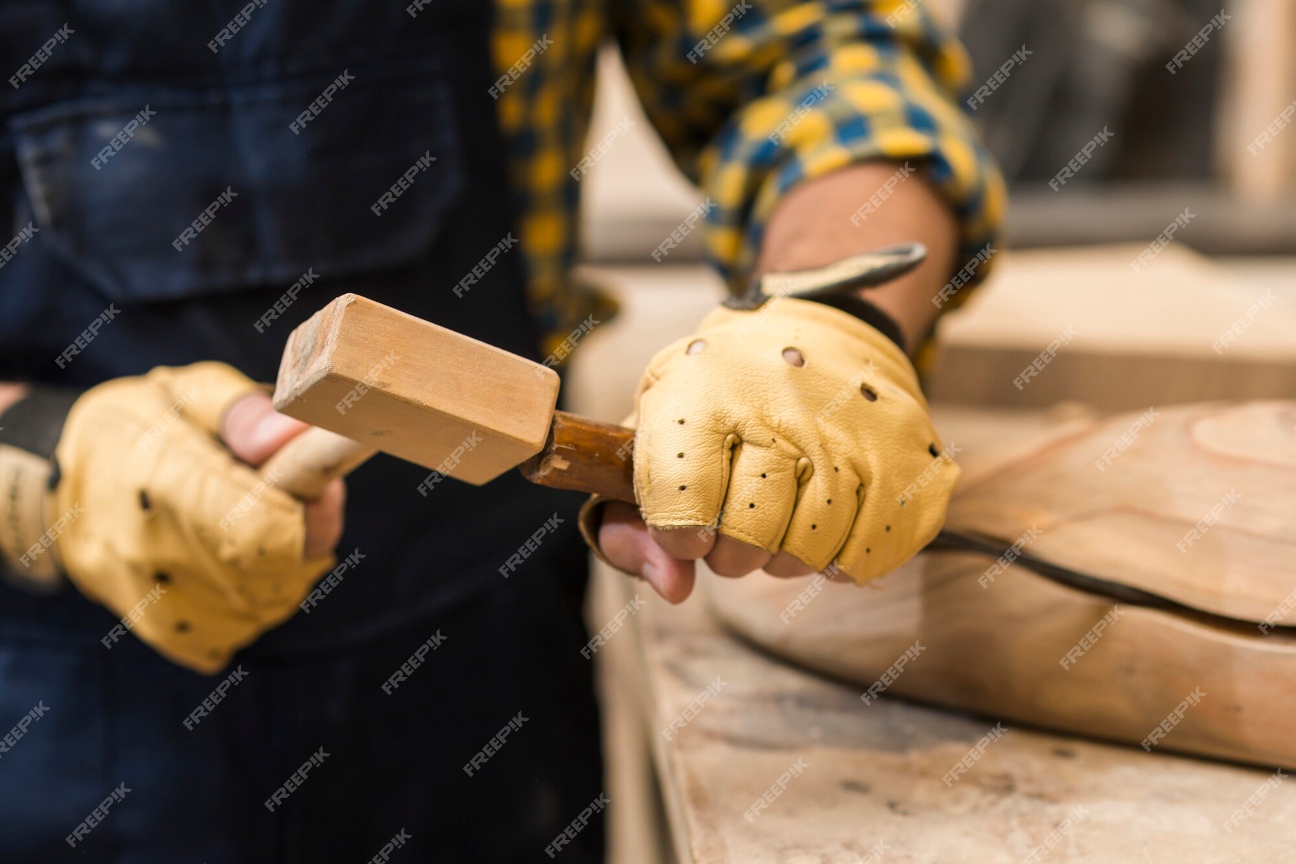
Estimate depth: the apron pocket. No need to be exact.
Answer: The apron pocket sits about 57 centimeters away.
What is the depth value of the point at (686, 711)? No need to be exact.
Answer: 53 centimeters or so.
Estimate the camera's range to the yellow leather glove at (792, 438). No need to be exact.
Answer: The camera is 42 centimeters from the yellow leather glove at (792, 438).
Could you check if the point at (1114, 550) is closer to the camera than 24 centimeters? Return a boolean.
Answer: false
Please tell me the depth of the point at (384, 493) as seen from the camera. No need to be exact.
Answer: That's 60 centimeters.
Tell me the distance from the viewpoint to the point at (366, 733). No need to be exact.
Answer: Close to 60 centimeters.
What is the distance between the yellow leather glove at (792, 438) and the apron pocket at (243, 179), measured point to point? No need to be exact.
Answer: Around 28 centimeters.
